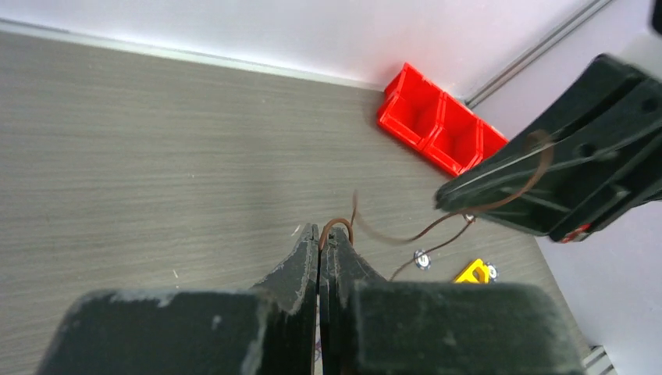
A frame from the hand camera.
Please tell me the depth of the spot at pixel (564, 185) as seen from the camera.
a) 29.9 cm b) 20.6 cm c) 43.5 cm d) 63.1 cm
b)
Please tell me the depth of the spot at pixel (89, 42) as seen from the camera.
a) 32.8 cm b) 51.4 cm c) 80.4 cm
b)
Please tell me the depth of the spot at pixel (581, 151) as seen from the camera.
a) 18.3 cm b) 4.2 cm c) 6.9 cm d) 11.2 cm
a)
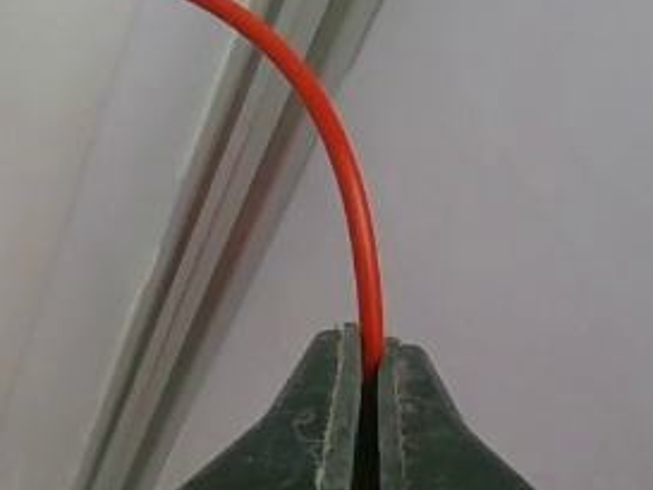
Please tell me the depth of the spot at pixel (429, 142) as seen from the camera.
a) 33.4 cm b) 66.4 cm
a)
Please tell me the depth of the spot at pixel (266, 445) as seen from the camera.
a) 1.3 cm b) 2.6 cm c) 10.1 cm d) 5.2 cm
c)
Please tell me the depth of the spot at pixel (10, 20) as seen from the camera.
a) 33.5 cm b) 4.3 cm c) 8.5 cm d) 16.9 cm
a)
